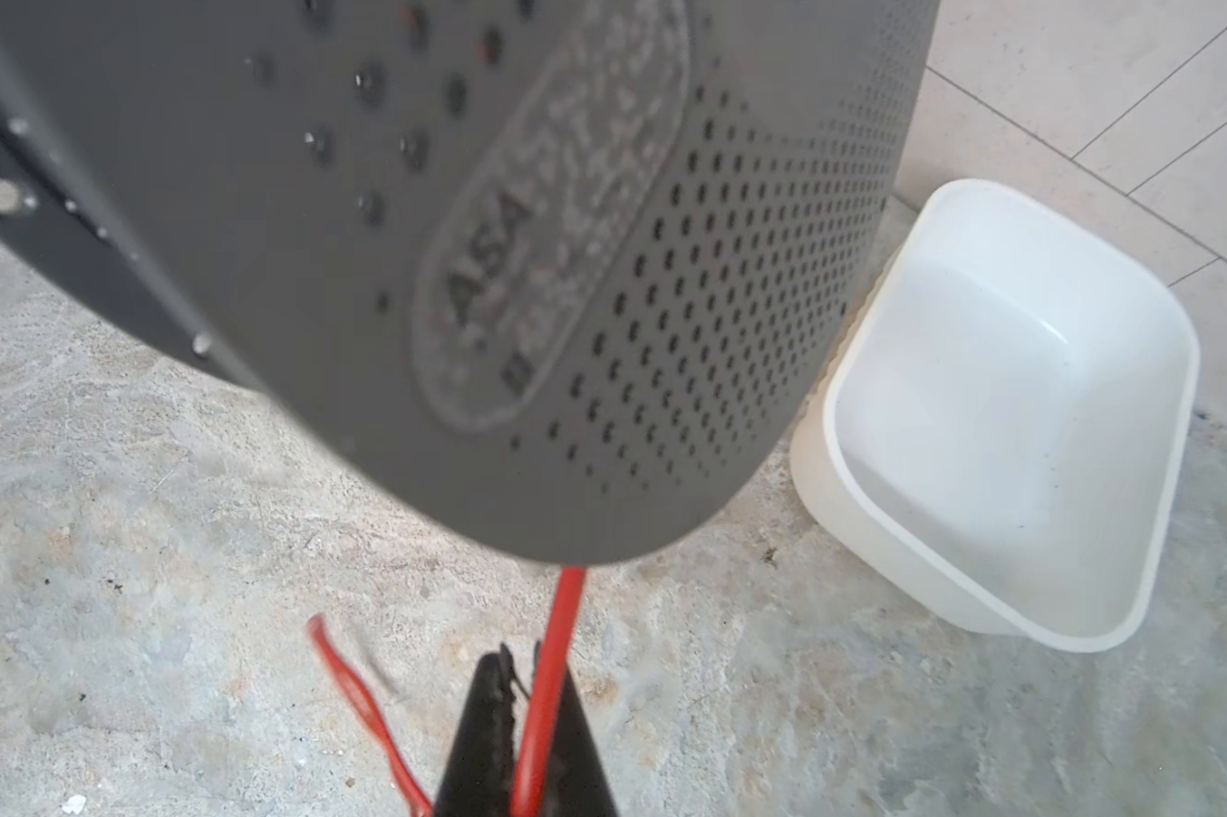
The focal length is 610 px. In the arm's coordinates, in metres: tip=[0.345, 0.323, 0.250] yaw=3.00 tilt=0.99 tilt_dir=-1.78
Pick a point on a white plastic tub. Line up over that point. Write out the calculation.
White plastic tub: at (988, 441)
Spot straight below the gripper: (473, 707)
Offset right in the image ≈ 0.315 m
Offset up in the image ≈ 0.131 m
Image right, in the arm's axes = (cos(yaw), sin(yaw)) = (cos(3.00), sin(3.00)) = (-0.990, 0.141)
Image up, in the arm's axes = (-sin(yaw), cos(yaw)) = (-0.141, -0.990)
Move = offset right * image right + offset up * image up = 0.315 * (-0.990, 0.141) + 0.131 * (-0.141, -0.990) = (-0.330, -0.085) m
New position = tip + move = (0.345, 0.323) + (-0.330, -0.085) = (0.015, 0.238) m
Distance to move = sqrt((-0.330)^2 + (-0.085)^2) = 0.341 m
Lined up already (within 0.02 m)? 0.341 >= 0.02, so no
